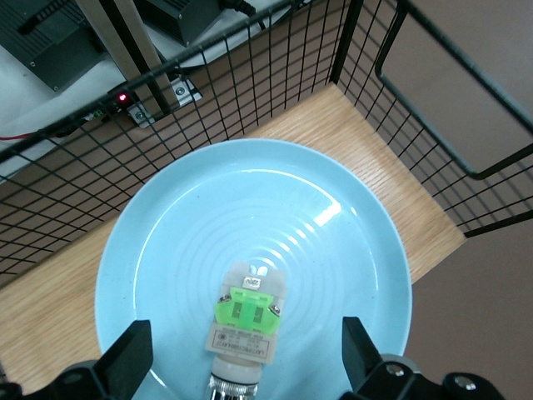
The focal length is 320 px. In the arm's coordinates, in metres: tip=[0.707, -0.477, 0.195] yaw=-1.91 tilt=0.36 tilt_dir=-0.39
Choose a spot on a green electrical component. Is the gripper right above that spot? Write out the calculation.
Green electrical component: pixel (248, 310)
Spot straight below the gripper: (249, 324)
Error right in the image ≈ -0.001 m
Error up in the image ≈ 0.007 m
Image right, in the arm's axes = (cos(yaw), sin(yaw)) = (cos(-1.91), sin(-1.91)) = (-0.333, -0.943)
Image up, in the arm's axes = (-sin(yaw), cos(yaw)) = (0.943, -0.333)
Move = error right * image right + error up * image up = -0.001 * (-0.333, -0.943) + 0.007 * (0.943, -0.333) = (0.007, -0.001) m
Target = tip + move = (0.707, -0.477) + (0.007, -0.001) = (0.714, -0.478) m
Distance to move = sqrt(0.007^2 + (-0.001)^2) = 0.007 m
Lined up (within 0.02 m)? 0.007 < 0.02, so yes
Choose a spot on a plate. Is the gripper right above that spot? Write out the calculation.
Plate: pixel (258, 202)
Spot straight below the gripper: (249, 324)
Error right in the image ≈ 0.005 m
Error up in the image ≈ 0.077 m
Image right, in the arm's axes = (cos(yaw), sin(yaw)) = (cos(-1.91), sin(-1.91)) = (-0.333, -0.943)
Image up, in the arm's axes = (-sin(yaw), cos(yaw)) = (0.943, -0.333)
Move = error right * image right + error up * image up = 0.005 * (-0.333, -0.943) + 0.077 * (0.943, -0.333) = (0.071, -0.030) m
Target = tip + move = (0.707, -0.477) + (0.071, -0.030) = (0.778, -0.507) m
Distance to move = sqrt(0.071^2 + (-0.030)^2) = 0.077 m
Lined up (within 0.02 m)? 0.077 >= 0.02, so no
